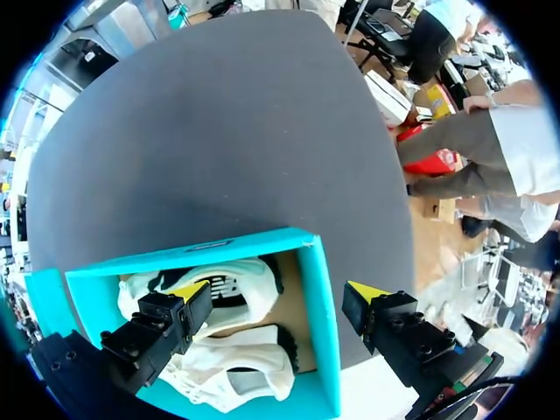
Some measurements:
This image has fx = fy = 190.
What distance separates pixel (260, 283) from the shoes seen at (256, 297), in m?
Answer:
0.017 meters
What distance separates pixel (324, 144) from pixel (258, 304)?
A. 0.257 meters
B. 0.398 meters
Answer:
A
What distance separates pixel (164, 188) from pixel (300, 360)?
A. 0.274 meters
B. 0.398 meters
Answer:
B
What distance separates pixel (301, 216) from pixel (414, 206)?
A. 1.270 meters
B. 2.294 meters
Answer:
A
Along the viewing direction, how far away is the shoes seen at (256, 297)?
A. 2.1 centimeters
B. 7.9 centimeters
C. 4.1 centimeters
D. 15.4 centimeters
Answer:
D
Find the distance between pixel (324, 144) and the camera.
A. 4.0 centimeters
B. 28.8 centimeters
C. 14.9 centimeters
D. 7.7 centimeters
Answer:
B
